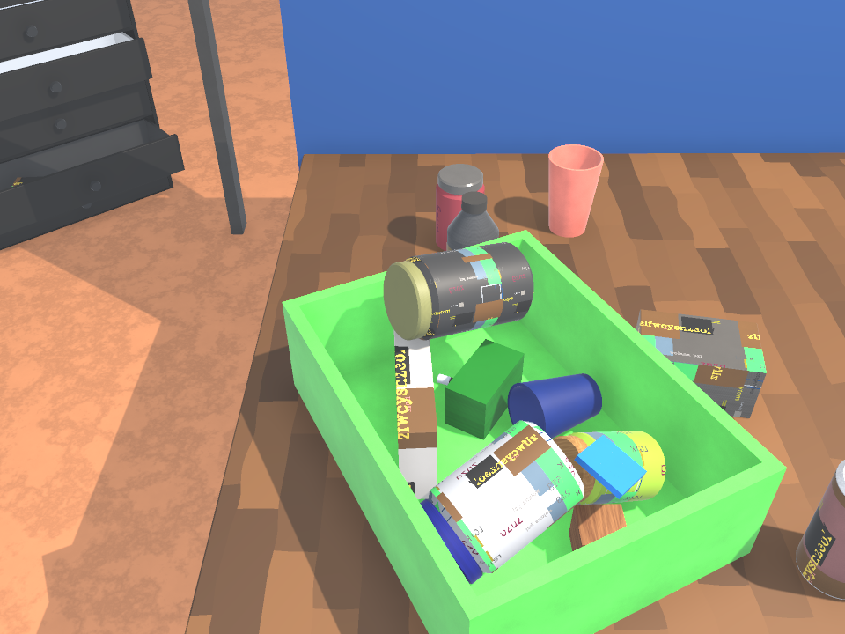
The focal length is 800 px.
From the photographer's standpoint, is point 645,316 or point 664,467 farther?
point 645,316

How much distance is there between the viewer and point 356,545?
29.28 inches

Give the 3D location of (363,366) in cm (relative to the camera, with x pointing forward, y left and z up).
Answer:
(92.4, 6.8, -5.8)

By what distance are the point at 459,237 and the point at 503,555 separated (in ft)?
1.356

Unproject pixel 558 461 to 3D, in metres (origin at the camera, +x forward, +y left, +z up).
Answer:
(0.648, -0.110, -0.118)

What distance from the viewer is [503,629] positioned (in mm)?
589

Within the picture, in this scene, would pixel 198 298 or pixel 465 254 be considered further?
pixel 198 298

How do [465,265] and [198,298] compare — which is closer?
[465,265]

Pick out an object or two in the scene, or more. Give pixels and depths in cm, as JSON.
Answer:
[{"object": "box", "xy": [415, 415], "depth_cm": 73.5}, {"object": "block", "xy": [482, 388], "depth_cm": 82.3}]

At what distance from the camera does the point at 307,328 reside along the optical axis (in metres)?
0.799

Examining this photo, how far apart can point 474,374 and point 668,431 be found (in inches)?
7.91

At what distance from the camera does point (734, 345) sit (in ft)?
2.799

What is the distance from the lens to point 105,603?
4.460ft

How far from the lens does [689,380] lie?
73.9 cm

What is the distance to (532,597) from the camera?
1.907 feet

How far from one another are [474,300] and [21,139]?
68.19 inches

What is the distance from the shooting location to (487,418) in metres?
0.824

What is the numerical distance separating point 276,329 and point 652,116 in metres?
0.714
